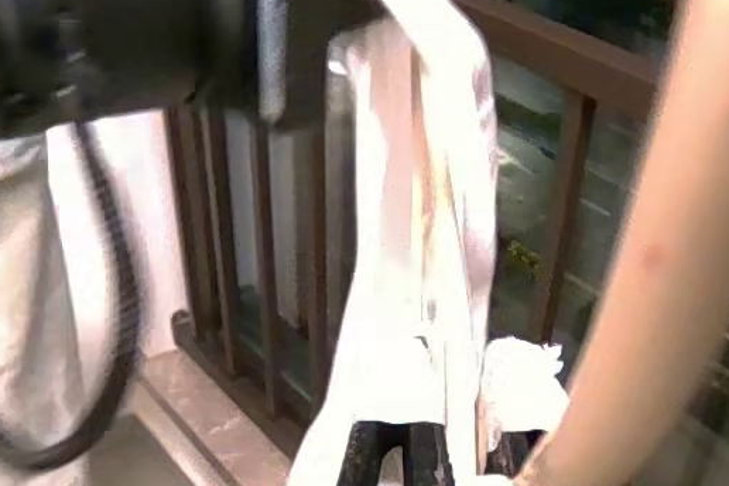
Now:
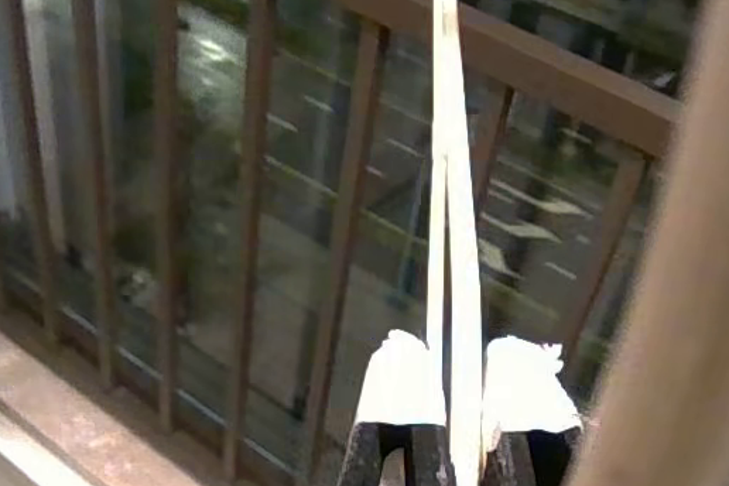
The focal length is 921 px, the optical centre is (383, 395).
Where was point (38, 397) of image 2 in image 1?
[254, 463]
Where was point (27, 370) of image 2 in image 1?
[247, 436]
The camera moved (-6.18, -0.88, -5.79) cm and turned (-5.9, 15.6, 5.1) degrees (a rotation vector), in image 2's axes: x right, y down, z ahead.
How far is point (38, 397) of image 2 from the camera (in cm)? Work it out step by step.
Same point in image 1: (254, 463)
Lens distortion: small
Corrected for the turn = (254, 463) rotated by (5.9, -15.6, -5.1) degrees = (-15, 393)
Parallax in x = -15 − 38 = -53 px
Pixels from centre = -15 − 383 = -398 px
Depth = (focal length × move right − pixels from centre × move ahead) / parallax = (921 × (-6.18) − (-398) × (-5.79)) / (-53) = (-5691.78 − 2304.42) / (-53) = -7996.2 / (-53) = 150.9 cm
